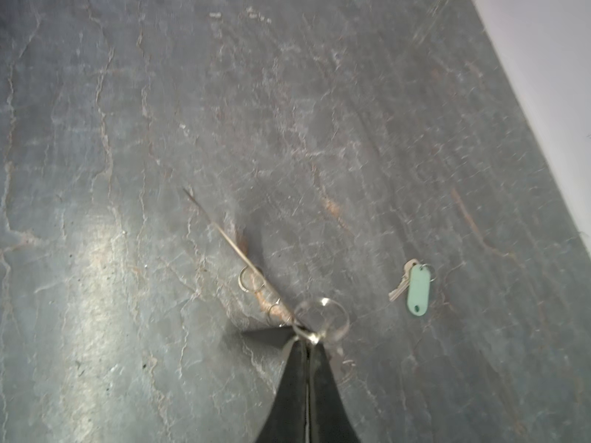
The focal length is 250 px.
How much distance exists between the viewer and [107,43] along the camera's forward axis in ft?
0.886

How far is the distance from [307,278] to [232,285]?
0.069 metres

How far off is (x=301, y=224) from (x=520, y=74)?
0.469m

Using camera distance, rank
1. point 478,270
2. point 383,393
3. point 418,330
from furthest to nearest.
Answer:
point 478,270 → point 418,330 → point 383,393

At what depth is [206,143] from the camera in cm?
26.0

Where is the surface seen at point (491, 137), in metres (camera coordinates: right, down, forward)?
(0.289, -0.116, 0.354)

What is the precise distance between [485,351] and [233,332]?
256 millimetres

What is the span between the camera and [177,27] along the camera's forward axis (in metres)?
0.296

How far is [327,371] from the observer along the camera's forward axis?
0.080 meters

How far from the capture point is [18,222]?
0.677 feet

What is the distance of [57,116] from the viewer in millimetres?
237

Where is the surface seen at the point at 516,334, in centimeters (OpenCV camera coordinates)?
(24.3, 11.6, 26.7)

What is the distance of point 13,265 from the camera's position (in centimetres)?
19.8

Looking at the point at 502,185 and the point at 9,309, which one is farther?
the point at 502,185

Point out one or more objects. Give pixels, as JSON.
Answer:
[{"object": "key ring", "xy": [418, 289]}]

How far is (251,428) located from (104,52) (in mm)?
366

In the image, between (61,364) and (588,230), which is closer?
(61,364)

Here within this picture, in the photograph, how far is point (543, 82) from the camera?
376 millimetres
